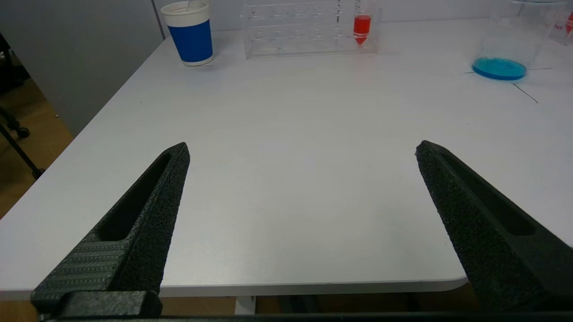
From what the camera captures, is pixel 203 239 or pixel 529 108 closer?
pixel 203 239

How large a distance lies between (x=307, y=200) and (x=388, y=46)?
401 millimetres

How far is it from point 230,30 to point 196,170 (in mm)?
457

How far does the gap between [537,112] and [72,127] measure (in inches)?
48.07

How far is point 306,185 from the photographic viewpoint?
0.290m

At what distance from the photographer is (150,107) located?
0.423 metres

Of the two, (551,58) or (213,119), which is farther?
(551,58)

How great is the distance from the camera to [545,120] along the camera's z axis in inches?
13.54

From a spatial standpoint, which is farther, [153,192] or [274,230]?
[274,230]

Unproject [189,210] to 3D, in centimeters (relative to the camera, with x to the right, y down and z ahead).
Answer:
(-9.0, 4.9, 27.6)

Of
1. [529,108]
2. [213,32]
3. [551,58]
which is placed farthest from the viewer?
[213,32]

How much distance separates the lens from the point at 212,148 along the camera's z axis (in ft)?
1.128

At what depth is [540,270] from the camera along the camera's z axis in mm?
64

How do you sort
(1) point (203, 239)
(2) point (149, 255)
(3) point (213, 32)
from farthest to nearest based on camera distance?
(3) point (213, 32)
(1) point (203, 239)
(2) point (149, 255)

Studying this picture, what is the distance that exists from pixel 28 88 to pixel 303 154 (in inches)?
125.50

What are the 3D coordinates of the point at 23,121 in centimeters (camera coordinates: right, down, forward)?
(-195.0, -28.0, 214.0)

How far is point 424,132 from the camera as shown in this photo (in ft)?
1.120

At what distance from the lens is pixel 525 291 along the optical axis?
6.5cm

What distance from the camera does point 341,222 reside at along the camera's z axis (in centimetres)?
25.4

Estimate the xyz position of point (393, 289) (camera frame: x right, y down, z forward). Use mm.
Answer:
(82, 98, 215)

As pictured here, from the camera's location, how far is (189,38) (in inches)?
19.03

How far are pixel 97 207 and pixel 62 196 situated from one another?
0.050 m
